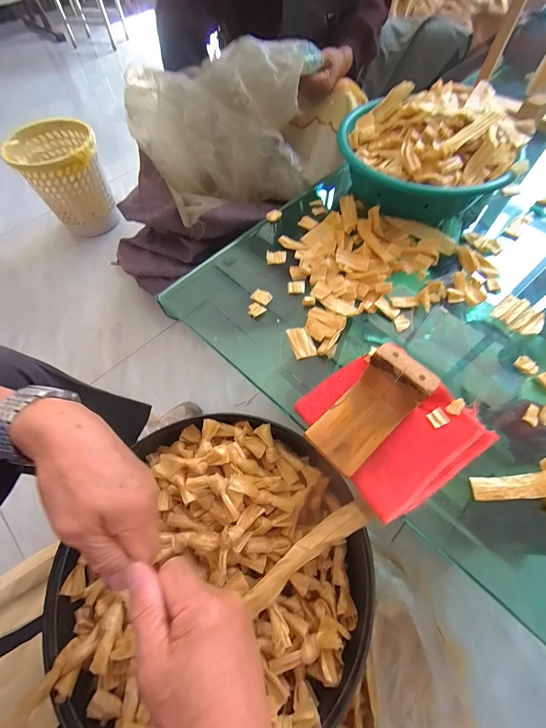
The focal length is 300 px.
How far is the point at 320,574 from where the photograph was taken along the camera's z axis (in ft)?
1.187

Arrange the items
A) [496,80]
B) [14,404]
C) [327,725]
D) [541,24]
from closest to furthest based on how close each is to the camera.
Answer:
1. [14,404]
2. [327,725]
3. [541,24]
4. [496,80]

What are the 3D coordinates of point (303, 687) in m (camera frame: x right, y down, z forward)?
(0.029, 0.313, 0.295)

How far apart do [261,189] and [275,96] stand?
0.573 ft

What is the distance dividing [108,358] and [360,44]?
52.13 inches

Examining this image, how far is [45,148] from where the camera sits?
37.03 inches

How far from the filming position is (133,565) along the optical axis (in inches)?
8.90

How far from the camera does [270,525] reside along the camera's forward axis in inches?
13.17

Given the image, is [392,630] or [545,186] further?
[545,186]

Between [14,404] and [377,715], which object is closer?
[14,404]

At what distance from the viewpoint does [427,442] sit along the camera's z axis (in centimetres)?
31.9

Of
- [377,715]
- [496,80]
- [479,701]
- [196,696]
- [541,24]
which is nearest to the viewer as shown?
[196,696]

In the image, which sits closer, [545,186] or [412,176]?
[412,176]

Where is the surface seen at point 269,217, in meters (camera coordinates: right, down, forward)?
(-0.006, -0.241, 0.502)

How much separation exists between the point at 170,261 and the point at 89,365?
36.8 cm

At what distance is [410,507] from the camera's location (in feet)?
0.951

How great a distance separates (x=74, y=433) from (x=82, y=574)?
0.204 metres

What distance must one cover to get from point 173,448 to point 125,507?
0.164 m

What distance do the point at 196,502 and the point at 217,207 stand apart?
1.985 ft

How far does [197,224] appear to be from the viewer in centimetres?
65.1

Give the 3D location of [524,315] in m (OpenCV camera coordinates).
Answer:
(0.328, -0.063, 0.396)

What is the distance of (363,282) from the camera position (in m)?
0.418

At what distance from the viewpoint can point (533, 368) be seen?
35.5 cm
